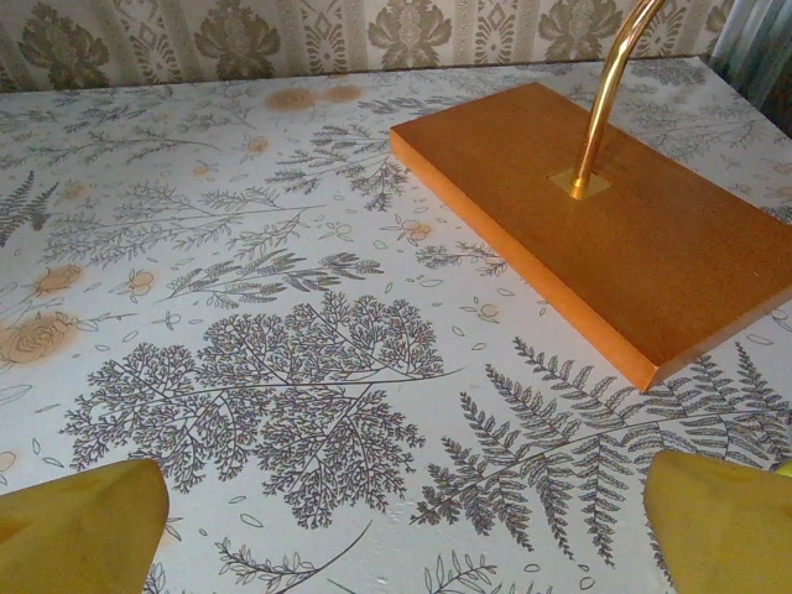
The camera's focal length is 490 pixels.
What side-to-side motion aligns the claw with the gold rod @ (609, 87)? Right 4 in.
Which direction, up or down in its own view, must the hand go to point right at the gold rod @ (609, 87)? Up.
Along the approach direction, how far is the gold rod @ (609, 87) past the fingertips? 7 in.
